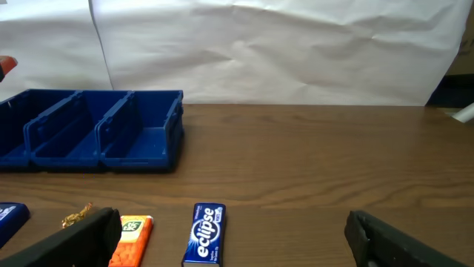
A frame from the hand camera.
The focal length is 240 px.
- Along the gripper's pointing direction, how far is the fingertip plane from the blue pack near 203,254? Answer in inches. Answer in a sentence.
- Only counting the approach direction, the blue pack near 203,254 is forward of the fingertip plane by 3.1 in.
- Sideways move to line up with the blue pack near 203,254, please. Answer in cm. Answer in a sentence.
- The horizontal offset in the image from the tool tip to the blue pack near 203,254 is 3.4 cm left.
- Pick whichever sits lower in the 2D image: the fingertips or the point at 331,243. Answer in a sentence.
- In the 2D image, the point at 331,243 appears lower than the fingertips.
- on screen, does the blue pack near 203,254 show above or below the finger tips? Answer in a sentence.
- In the picture, the blue pack near 203,254 is below the finger tips.
